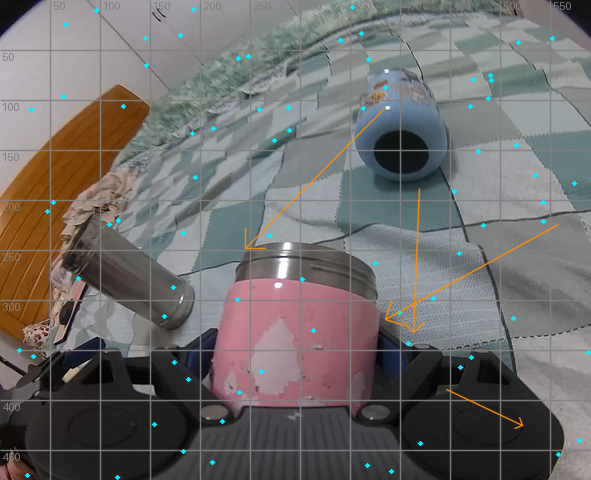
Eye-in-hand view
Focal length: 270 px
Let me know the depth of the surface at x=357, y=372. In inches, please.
3.8 inches
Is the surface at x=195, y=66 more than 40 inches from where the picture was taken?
Yep
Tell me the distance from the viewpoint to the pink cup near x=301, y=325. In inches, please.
3.7 inches
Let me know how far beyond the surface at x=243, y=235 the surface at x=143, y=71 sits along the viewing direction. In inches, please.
52.5 inches
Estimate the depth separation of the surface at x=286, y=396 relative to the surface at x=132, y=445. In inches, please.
1.8 inches
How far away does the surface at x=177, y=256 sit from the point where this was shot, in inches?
14.6 inches
